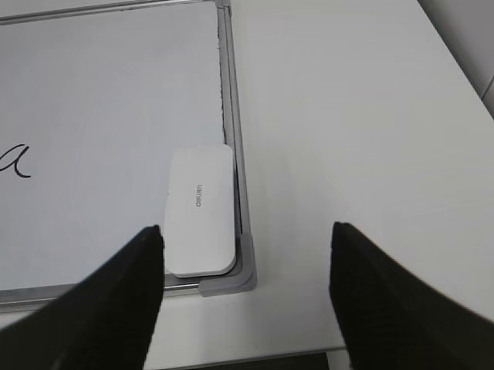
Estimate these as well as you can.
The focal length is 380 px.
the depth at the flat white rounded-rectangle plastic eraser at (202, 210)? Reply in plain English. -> From the lens, the flat white rounded-rectangle plastic eraser at (202, 210) is about 0.32 metres away.
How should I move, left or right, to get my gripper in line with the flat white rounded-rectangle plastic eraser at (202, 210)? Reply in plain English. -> Relative to the end effector, the flat white rounded-rectangle plastic eraser at (202, 210) falls on the left.
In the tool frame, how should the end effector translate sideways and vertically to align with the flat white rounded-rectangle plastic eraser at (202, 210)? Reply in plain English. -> In the gripper's own frame, pointing the fingers straight at the flat white rounded-rectangle plastic eraser at (202, 210) calls for a shift of 0.03 metres to the left and 0.09 metres down.
